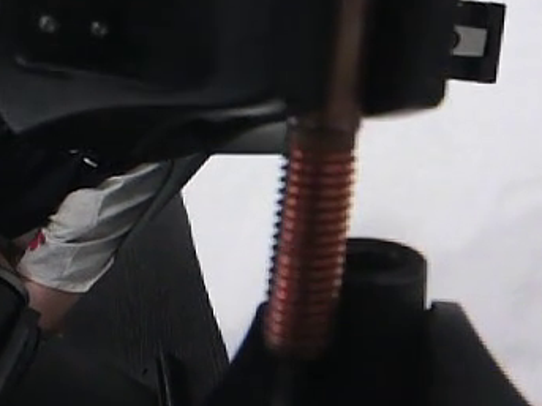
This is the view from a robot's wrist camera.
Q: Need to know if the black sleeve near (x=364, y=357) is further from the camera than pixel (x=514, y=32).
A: nope
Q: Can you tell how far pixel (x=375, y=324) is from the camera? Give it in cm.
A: Roughly 10.6 cm from the viewpoint.
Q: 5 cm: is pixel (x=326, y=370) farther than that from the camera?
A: yep
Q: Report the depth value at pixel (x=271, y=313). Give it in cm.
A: Estimated at 10.5 cm.
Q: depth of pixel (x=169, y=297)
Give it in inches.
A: Its depth is about 23.3 in.
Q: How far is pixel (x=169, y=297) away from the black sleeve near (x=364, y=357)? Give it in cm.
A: About 49.6 cm.
